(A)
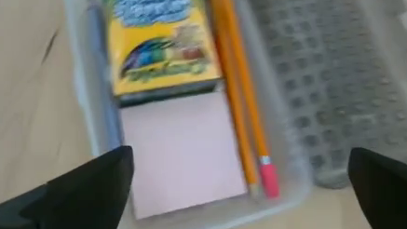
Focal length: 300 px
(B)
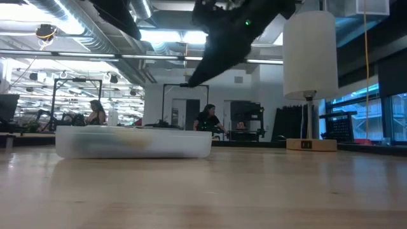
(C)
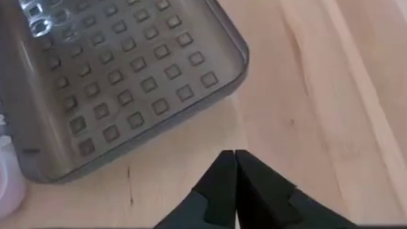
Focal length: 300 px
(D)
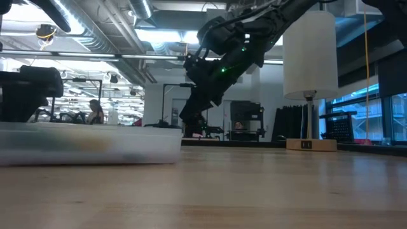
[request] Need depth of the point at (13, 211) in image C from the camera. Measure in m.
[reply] 0.175 meters
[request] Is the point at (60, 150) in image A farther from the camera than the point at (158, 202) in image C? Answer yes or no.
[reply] Yes
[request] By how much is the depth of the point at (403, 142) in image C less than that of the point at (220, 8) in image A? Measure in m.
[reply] 0.066 meters
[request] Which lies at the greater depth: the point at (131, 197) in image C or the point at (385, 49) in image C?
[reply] The point at (385, 49) in image C
